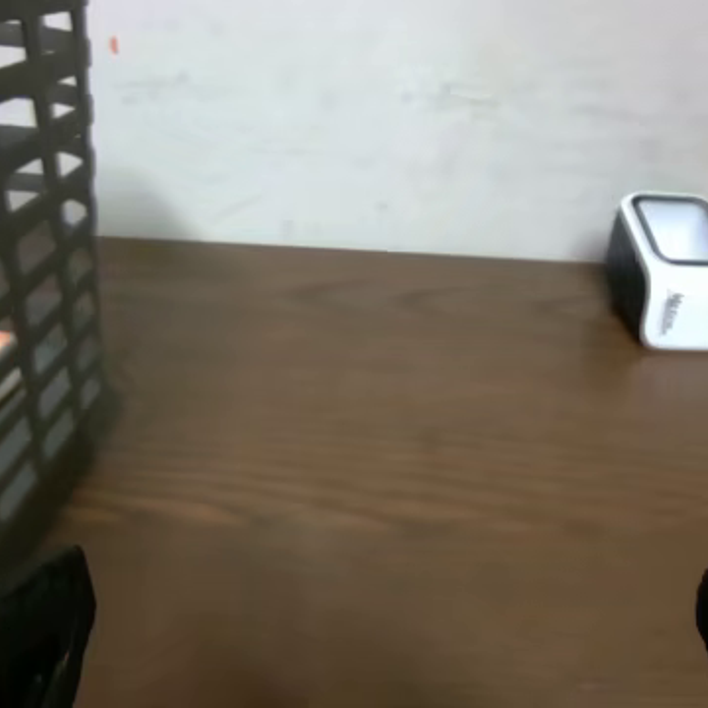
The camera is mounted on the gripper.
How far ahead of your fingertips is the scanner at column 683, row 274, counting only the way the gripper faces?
about 0.376m
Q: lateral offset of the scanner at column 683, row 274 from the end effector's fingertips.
right by 0.213m
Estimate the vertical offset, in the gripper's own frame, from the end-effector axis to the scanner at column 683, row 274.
down by 0.080m
